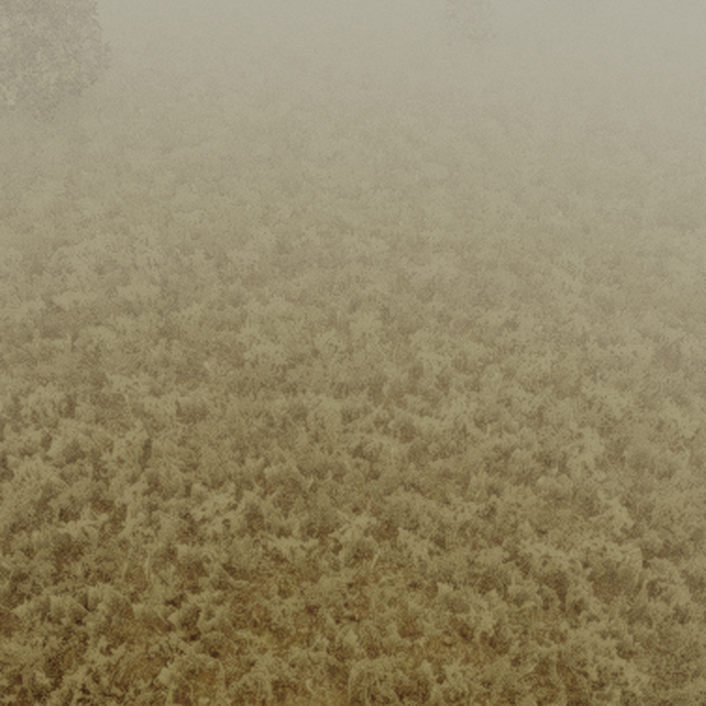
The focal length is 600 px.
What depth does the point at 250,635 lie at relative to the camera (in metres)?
6.12

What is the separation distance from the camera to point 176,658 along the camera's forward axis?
226 inches

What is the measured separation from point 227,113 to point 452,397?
33.5 ft

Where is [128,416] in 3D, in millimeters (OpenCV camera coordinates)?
(-3017, 860, 8090)

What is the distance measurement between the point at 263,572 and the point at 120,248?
6.94 meters

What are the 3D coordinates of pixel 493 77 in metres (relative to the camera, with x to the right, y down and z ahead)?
(4.24, -8.29, 18.10)

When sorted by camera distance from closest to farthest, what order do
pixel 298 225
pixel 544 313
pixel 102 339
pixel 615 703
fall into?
pixel 615 703
pixel 102 339
pixel 544 313
pixel 298 225

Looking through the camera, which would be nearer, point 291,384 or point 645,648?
point 645,648

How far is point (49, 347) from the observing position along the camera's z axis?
29.5ft

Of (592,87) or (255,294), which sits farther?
(592,87)

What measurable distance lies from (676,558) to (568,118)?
41.3 ft

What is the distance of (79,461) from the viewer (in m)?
7.47

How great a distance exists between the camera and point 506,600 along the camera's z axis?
668 centimetres

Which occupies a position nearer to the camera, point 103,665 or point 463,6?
point 103,665

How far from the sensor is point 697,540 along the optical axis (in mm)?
7319

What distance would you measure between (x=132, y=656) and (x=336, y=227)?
8.62m

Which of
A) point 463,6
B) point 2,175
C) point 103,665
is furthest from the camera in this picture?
point 463,6

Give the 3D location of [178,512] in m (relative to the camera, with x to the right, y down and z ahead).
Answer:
(-2.02, 1.85, 6.97)

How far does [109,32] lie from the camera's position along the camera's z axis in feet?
63.9

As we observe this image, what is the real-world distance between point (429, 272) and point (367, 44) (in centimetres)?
1344

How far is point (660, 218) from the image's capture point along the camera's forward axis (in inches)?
521

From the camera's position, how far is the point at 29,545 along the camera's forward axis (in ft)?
22.3

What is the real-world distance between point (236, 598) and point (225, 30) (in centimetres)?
1907
